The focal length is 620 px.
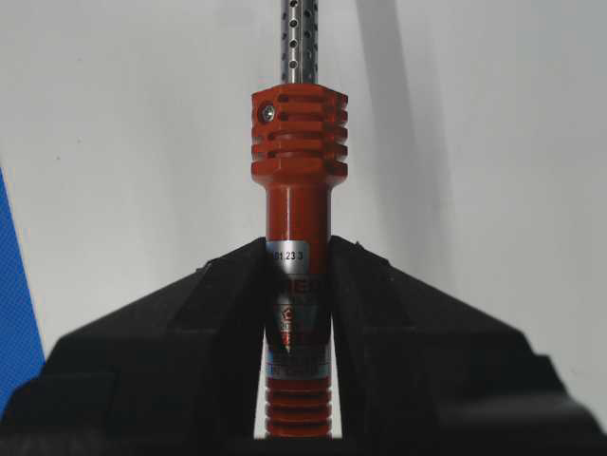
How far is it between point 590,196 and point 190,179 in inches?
5.61

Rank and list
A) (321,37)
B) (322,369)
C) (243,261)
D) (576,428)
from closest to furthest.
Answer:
(576,428) < (243,261) < (322,369) < (321,37)

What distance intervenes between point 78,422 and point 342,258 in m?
0.073

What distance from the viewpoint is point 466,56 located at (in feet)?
0.691

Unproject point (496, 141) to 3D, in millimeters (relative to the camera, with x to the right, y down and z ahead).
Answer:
(69, -34, 216)

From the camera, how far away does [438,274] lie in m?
0.223

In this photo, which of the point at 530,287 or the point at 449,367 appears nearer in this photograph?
the point at 449,367

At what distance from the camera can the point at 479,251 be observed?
0.222 meters

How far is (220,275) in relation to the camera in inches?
4.52

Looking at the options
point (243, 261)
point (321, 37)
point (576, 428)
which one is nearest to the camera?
point (576, 428)

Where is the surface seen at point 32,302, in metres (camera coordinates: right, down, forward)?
(-0.093, 0.023, 0.215)

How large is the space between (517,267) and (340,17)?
0.108 meters

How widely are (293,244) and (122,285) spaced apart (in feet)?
0.299

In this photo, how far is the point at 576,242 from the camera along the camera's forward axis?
0.734 ft

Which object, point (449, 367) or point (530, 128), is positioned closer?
point (449, 367)

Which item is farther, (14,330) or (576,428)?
(14,330)

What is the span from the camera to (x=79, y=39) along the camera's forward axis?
202 millimetres

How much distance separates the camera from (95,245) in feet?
0.701

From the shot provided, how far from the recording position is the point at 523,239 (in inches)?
8.76

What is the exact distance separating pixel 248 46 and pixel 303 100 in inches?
2.57

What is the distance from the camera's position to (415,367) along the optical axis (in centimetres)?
7.7

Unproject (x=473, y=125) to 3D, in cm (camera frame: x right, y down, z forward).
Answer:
(6.1, -3.9, 21.4)

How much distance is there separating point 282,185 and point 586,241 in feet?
0.430
